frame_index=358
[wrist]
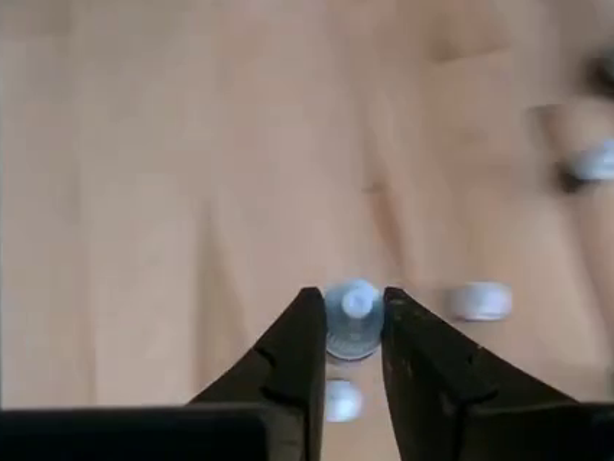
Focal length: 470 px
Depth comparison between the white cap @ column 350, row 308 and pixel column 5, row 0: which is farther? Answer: pixel column 5, row 0
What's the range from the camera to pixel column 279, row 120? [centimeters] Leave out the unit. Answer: 27.6
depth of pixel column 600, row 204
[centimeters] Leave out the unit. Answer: 25.7
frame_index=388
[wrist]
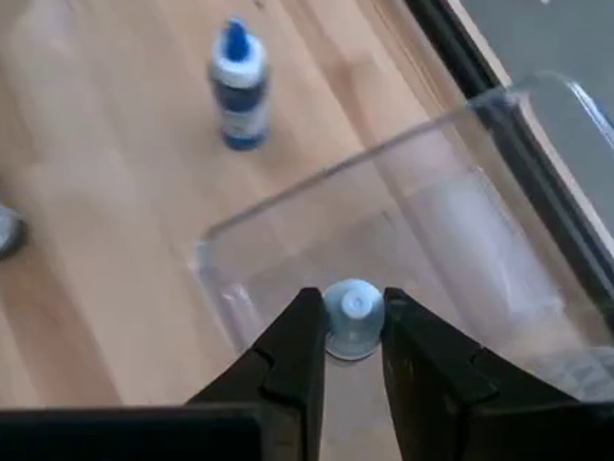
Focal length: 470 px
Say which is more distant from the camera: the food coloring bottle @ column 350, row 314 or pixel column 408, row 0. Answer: pixel column 408, row 0
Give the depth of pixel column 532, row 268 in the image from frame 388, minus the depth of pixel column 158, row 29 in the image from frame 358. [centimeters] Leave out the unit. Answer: 4.5
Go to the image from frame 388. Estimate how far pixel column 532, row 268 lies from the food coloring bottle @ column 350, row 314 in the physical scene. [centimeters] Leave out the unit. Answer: 28.5
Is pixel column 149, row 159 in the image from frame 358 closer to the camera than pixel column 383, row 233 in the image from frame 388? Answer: Yes
